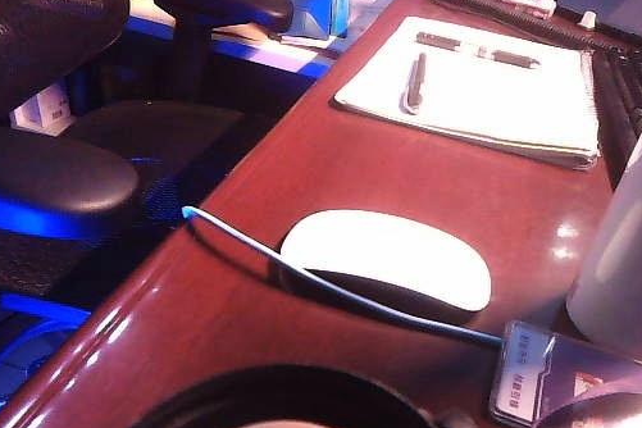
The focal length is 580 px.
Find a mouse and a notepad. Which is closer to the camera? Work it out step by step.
Mouse: at (370, 251), depth ≈ 31.5 cm
Notepad: at (535, 110), depth ≈ 52.4 cm
Depths: 31.5 < 52.4
Answer: mouse
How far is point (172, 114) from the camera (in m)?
0.989
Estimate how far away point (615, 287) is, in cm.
28.1
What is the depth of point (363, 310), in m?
0.294
